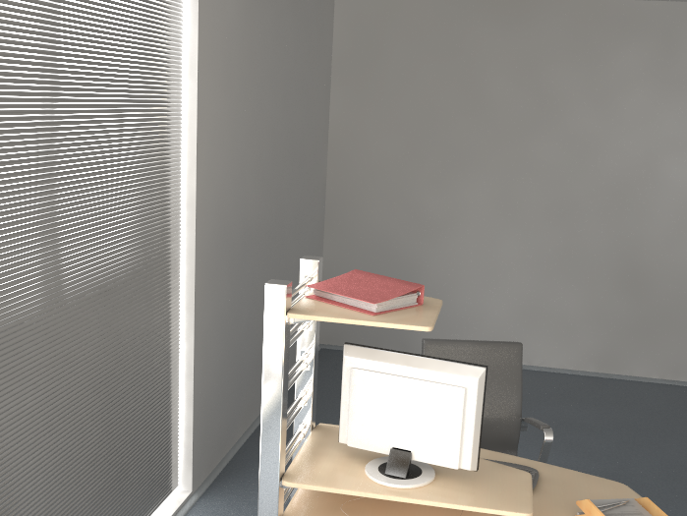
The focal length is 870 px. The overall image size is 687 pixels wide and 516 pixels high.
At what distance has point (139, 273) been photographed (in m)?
3.92

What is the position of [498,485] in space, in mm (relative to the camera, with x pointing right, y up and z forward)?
(534, -780, 2964)

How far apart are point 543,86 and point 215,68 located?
10.9ft

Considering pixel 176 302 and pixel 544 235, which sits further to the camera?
pixel 544 235

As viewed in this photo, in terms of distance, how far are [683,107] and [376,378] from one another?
4770 millimetres

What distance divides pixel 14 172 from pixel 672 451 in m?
4.55

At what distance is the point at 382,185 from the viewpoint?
7.30 meters

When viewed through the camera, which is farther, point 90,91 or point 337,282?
point 90,91

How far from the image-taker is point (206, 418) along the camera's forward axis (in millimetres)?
4795

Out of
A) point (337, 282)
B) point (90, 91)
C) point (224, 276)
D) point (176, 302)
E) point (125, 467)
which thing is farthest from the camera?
point (224, 276)

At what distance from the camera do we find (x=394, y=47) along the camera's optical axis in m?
7.09

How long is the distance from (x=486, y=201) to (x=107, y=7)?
4.30m

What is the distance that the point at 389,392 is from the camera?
2993mm

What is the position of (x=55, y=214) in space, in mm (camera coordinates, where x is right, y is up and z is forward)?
(-1038, 155, 3158)

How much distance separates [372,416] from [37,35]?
67.8 inches

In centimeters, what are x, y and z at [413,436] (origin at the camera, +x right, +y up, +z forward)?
(24, -62, 298)

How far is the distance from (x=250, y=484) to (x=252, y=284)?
1248 mm

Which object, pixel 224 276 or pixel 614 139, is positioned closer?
pixel 224 276

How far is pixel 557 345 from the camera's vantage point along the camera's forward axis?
7239 millimetres

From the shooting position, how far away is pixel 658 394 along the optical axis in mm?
6811

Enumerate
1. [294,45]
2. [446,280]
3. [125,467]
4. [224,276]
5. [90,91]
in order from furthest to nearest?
[446,280], [294,45], [224,276], [125,467], [90,91]

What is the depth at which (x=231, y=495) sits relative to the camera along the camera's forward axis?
4.73 m

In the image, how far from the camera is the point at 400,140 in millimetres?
7209
